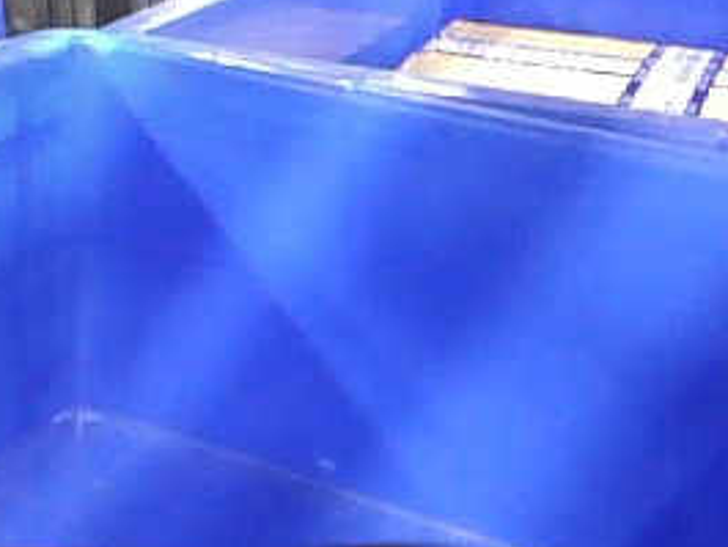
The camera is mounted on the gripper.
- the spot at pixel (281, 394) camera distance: 50.7 centimeters
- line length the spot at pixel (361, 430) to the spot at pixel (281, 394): 3.3 centimeters
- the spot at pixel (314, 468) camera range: 51.3 centimeters
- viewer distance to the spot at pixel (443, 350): 47.5 centimeters
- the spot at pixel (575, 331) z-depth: 45.4 centimeters
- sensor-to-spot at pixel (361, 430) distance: 50.0 centimeters
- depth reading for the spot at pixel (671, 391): 44.9 centimeters
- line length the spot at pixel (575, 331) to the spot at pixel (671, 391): 3.5 centimeters
